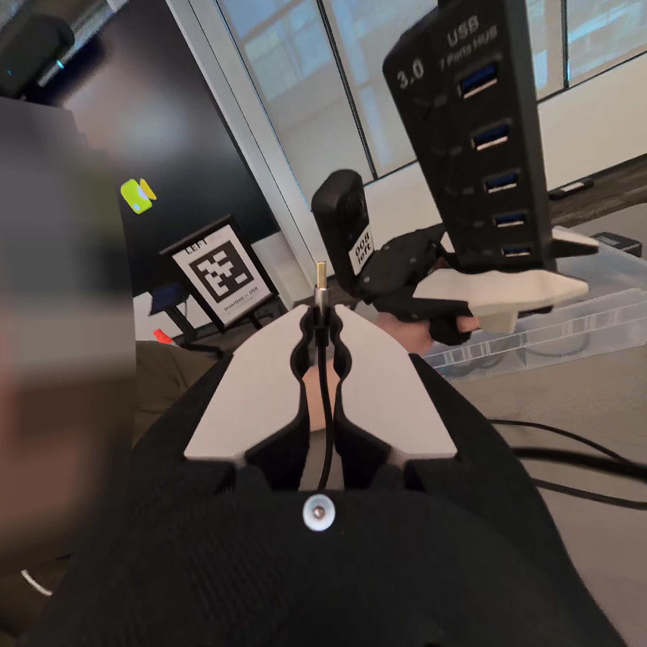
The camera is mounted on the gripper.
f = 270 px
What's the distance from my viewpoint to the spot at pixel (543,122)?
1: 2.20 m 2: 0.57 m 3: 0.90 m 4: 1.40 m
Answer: 1: 2.20 m
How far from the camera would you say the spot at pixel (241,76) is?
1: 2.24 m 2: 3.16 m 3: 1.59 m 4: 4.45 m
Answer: 1: 2.24 m
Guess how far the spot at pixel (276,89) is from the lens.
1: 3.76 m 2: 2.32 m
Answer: 2: 2.32 m
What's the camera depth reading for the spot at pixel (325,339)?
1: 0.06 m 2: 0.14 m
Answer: 2: 0.14 m
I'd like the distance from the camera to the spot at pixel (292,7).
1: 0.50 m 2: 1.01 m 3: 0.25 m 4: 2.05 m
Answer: 4: 2.05 m
